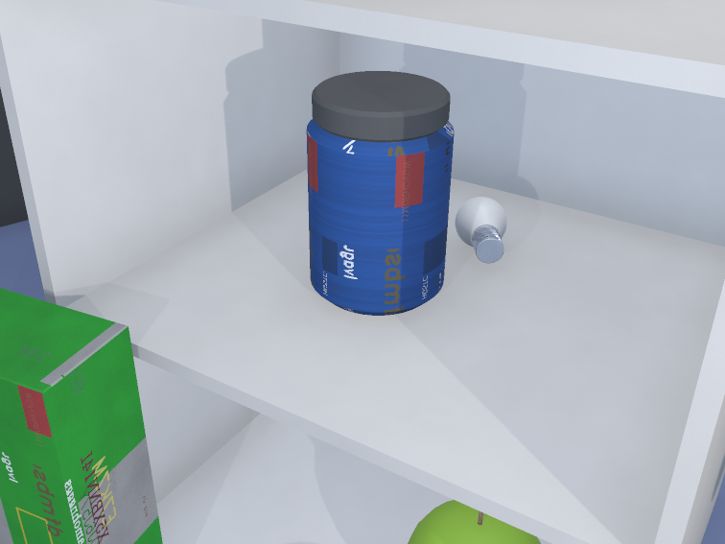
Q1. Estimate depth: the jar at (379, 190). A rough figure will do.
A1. 40 centimeters

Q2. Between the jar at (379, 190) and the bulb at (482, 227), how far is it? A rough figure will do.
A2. 10 centimeters

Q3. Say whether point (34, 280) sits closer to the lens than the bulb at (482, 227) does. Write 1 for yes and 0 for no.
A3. 0

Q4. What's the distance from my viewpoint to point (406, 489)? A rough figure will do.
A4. 59 centimeters

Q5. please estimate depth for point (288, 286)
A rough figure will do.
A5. 47 centimeters

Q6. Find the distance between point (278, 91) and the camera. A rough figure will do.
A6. 56 centimeters

